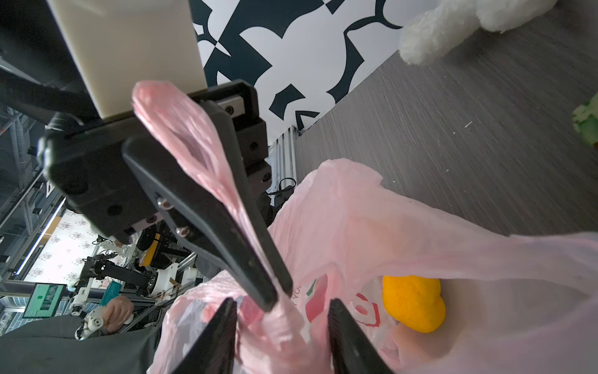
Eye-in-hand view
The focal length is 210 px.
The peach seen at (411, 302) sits 182 millimeters from the gripper's fingertips.
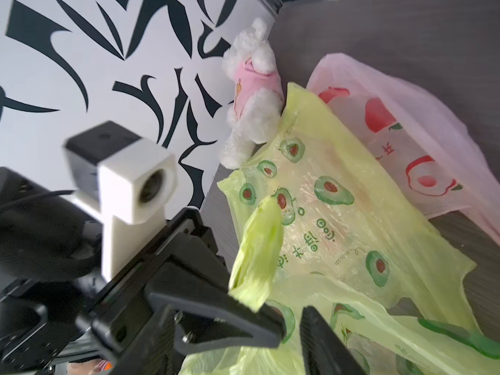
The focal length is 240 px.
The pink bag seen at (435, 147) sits 303 millimeters from the gripper's fingertips.
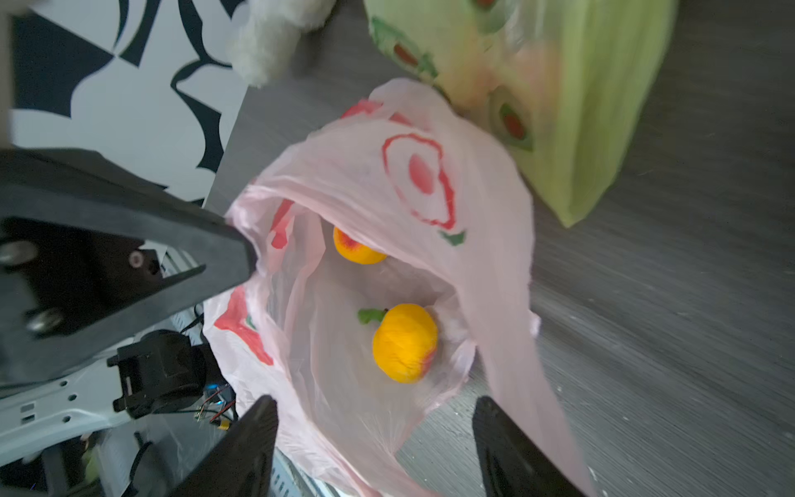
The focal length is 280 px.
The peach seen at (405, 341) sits 106 millimeters from the gripper's fingertips.
